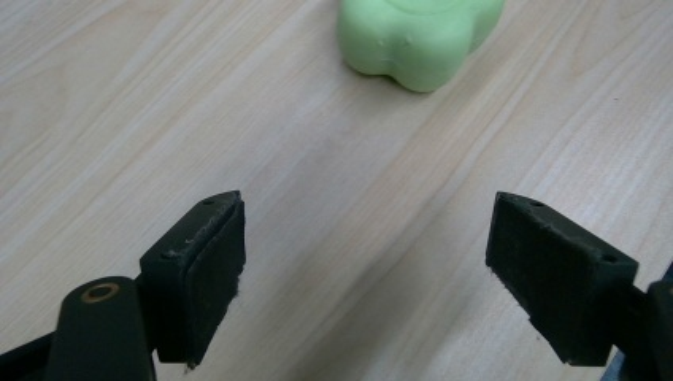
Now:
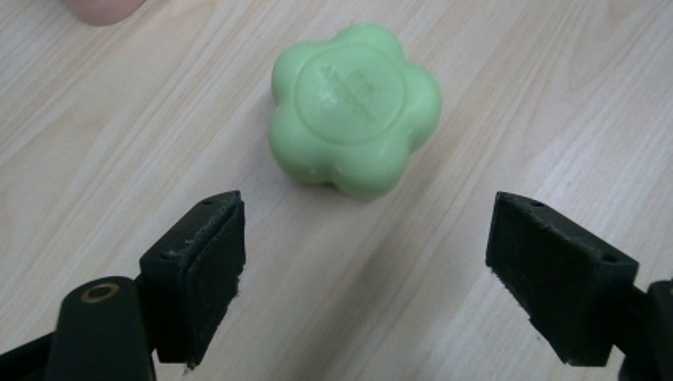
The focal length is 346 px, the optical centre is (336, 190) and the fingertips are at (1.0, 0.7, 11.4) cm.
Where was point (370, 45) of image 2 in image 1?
out of view
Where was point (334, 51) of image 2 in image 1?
out of view
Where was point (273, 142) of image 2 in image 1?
[349, 12]
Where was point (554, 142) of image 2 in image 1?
[602, 62]
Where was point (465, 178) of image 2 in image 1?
[516, 86]
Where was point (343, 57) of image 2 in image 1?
out of view
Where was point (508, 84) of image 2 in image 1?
[560, 8]
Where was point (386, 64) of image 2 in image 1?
out of view
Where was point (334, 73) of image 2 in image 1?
out of view
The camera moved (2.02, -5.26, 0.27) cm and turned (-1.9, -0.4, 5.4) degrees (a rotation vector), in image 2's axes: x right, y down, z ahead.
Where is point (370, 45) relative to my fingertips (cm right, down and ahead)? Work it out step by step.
Match in image 1: out of view, so can't triangulate
Depth ≈ 12.2 cm
Right of the camera = (x − centre x) × depth ÷ focal length = (370 − 336) × 12.2 ÷ 346 = 1.2 cm
Down from the camera = (y − centre y) × depth ÷ focal length = (45 − 190) × 12.2 ÷ 346 = -5.1 cm
Offset = (right, down, depth) − fingertips = (1.2, -5.1, 12.2) − (1.0, 0.7, 11.4) = (0.2, -5.8, 0.8) cm
If I closed now, would that point be between the fingertips? no
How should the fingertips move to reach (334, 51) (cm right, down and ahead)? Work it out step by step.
Match in image 1: out of view, so can't triangulate
Depth ≈ 12.2 cm
Right of the camera = (x − centre x) × depth ÷ focal length = (334 − 336) × 12.2 ÷ 346 = -0.1 cm
Down from the camera = (y − centre y) × depth ÷ focal length = (51 − 190) × 12.2 ÷ 346 = -4.9 cm
Offset = (right, down, depth) − fingertips = (-0.1, -4.9, 12.2) − (1.0, 0.7, 11.4) = (-1.1, -5.6, 0.8) cm
If I closed now, would that point be between the fingertips? no
